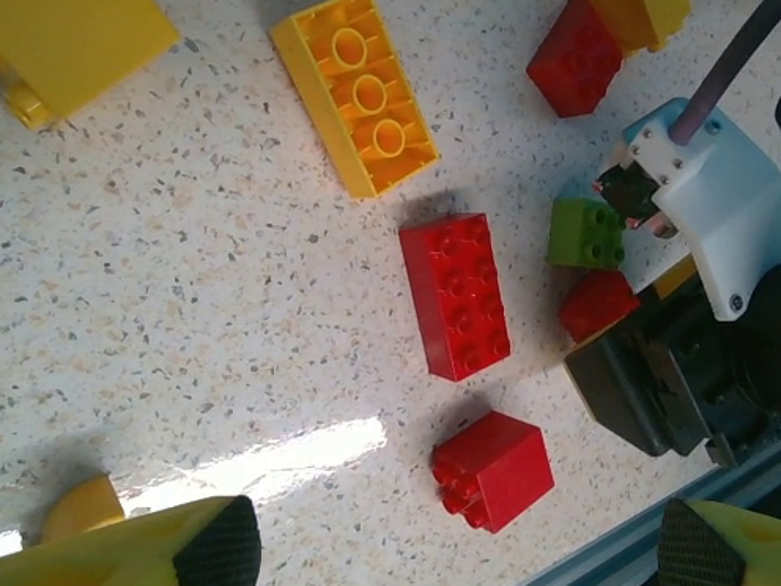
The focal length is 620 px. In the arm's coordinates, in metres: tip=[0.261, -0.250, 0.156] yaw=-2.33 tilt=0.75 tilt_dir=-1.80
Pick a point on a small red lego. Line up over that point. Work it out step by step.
Small red lego: at (490, 471)
Where the gripper would land: (191, 365)
Error right in the picture ≈ 0.106 m
Error up in the picture ≈ -0.052 m
Picture right, in the arm's axes = (cos(yaw), sin(yaw)) = (cos(-2.33), sin(-2.33)) = (-0.688, -0.725)
Picture up, in the arm's axes = (-sin(yaw), cos(yaw)) = (0.725, -0.688)
Move = error right × picture right + error up × picture up = 0.106 × (-0.688, -0.725) + (-0.052) × (0.725, -0.688) = (-0.111, -0.041) m
New position = tip + move = (0.261, -0.250) + (-0.111, -0.041) = (0.150, -0.291) m
Distance to move = √((-0.111)² + (-0.041)²) = 0.118 m
Lined up already (within 0.02 m)? 0.118 ≥ 0.02, so no
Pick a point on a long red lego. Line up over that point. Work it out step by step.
Long red lego: at (454, 295)
Where the gripper would land: (191, 365)
Error right in the picture ≈ 0.093 m
Error up in the picture ≈ 0.019 m
Picture right, in the arm's axes = (cos(yaw), sin(yaw)) = (cos(-2.33), sin(-2.33)) = (-0.688, -0.725)
Picture up, in the arm's axes = (-sin(yaw), cos(yaw)) = (0.725, -0.688)
Move = error right × picture right + error up × picture up = 0.093 × (-0.688, -0.725) + 0.019 × (0.725, -0.688) = (-0.050, -0.080) m
New position = tip + move = (0.261, -0.250) + (-0.050, -0.080) = (0.211, -0.330) m
Distance to move = √((-0.050)² + (-0.080)²) = 0.094 m
Lined up already (within 0.02 m)? 0.094 ≥ 0.02, so no
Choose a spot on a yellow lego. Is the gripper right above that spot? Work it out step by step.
Yellow lego: at (358, 90)
Where the gripper would land: (191, 365)
Error right in the picture ≈ 0.053 m
Error up in the picture ≈ 0.093 m
Picture right, in the arm's axes = (cos(yaw), sin(yaw)) = (cos(-2.33), sin(-2.33)) = (-0.688, -0.725)
Picture up, in the arm's axes = (-sin(yaw), cos(yaw)) = (0.725, -0.688)
Move = error right × picture right + error up × picture up = 0.053 × (-0.688, -0.725) + 0.093 × (0.725, -0.688) = (0.031, -0.102) m
New position = tip + move = (0.261, -0.250) + (0.031, -0.102) = (0.292, -0.352) m
Distance to move = √(0.031² + (-0.102)²) = 0.107 m
Lined up (within 0.02 m)? 0.107 ≥ 0.02, so no
